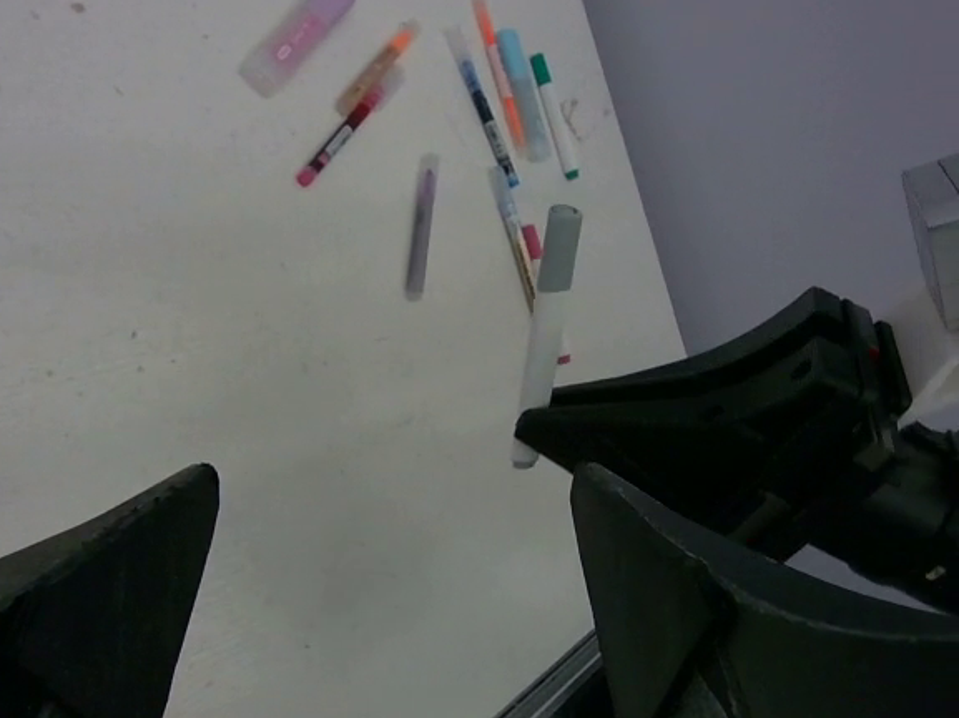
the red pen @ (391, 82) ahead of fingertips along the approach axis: 40.8 cm
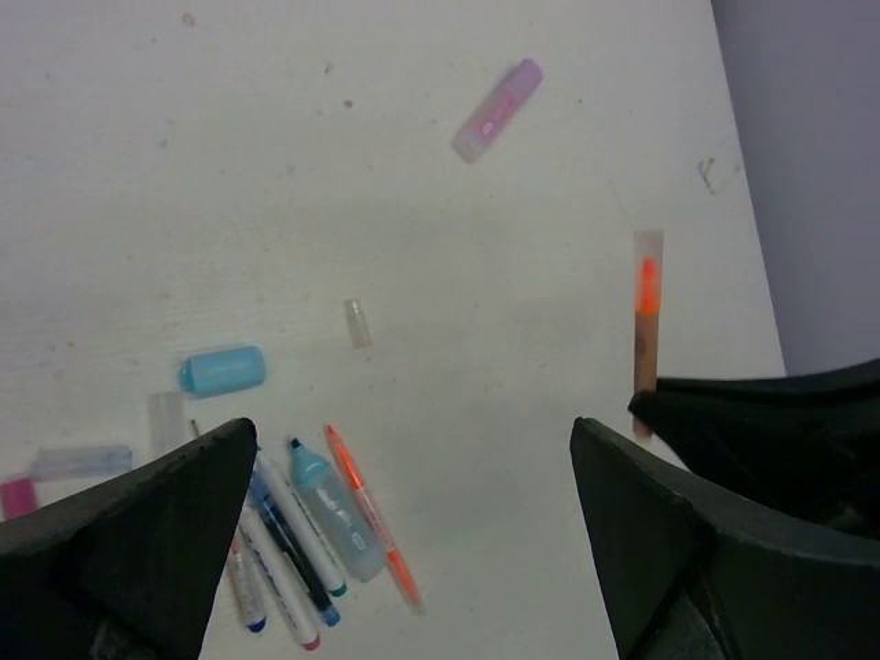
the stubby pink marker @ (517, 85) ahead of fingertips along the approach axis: 37.7 cm
